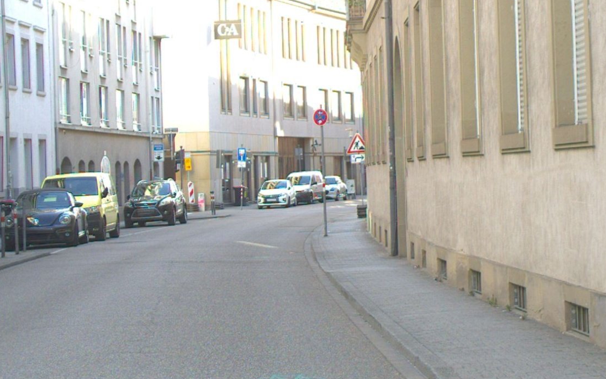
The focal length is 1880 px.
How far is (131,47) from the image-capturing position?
7404 centimetres

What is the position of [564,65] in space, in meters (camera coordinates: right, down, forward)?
(2.32, -1.09, 16.77)

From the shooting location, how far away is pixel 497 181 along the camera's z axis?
2105 centimetres

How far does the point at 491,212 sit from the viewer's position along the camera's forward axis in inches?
851

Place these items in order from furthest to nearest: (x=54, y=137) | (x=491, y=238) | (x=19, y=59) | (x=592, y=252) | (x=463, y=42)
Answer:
(x=54, y=137)
(x=19, y=59)
(x=463, y=42)
(x=491, y=238)
(x=592, y=252)

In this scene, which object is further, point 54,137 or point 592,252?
point 54,137

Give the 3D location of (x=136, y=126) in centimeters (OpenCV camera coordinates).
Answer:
(-659, -247, 7454)

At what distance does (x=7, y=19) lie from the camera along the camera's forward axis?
5407 cm

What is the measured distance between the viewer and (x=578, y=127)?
16314 mm

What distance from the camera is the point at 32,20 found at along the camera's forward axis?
5750 cm

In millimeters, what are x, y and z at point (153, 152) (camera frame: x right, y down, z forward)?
(-6234, -1506, 78491)

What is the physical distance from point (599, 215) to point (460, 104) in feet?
32.0

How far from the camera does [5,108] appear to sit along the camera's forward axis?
53545mm

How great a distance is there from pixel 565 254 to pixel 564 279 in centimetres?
23

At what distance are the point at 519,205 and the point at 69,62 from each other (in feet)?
147

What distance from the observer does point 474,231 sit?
23.0m

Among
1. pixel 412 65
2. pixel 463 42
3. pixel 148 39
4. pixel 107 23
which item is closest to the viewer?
pixel 463 42

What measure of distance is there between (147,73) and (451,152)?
53418 mm

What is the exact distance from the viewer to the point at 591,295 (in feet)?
51.8

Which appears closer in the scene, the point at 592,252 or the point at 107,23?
the point at 592,252

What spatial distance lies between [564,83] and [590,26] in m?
0.64

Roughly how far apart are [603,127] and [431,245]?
48.1 ft
